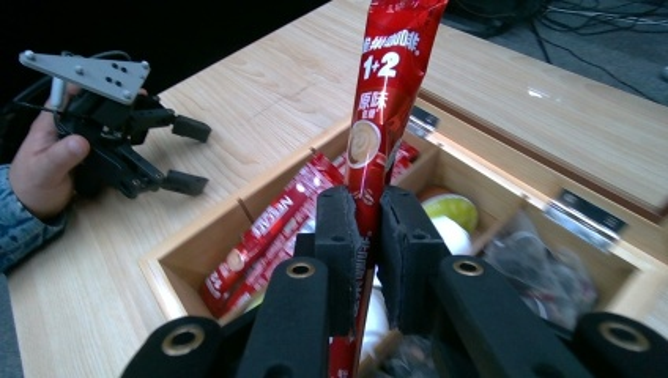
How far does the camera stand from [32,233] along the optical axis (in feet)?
1.052

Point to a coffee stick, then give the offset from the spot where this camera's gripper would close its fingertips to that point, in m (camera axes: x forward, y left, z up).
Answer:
(383, 101), offset (-0.019, -0.005, 0.030)

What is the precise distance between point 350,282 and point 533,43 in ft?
5.906

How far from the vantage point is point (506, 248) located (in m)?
0.201

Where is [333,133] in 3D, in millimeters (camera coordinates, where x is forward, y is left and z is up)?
(281, 0, 46)

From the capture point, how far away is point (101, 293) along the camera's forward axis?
12.05 inches

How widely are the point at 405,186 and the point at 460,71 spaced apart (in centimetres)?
24.6

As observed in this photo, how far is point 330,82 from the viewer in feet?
1.458

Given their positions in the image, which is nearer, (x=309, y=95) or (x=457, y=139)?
(x=457, y=139)

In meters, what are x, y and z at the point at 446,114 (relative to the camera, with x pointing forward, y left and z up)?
(0.260, -0.086, 0.057)

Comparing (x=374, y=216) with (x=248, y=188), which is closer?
(x=374, y=216)

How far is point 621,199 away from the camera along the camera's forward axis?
194 mm

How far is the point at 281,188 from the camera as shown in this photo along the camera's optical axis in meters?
0.269

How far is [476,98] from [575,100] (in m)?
0.102

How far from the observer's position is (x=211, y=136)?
0.413 metres

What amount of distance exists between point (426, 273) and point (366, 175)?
0.108 feet

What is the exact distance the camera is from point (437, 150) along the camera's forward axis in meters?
0.257
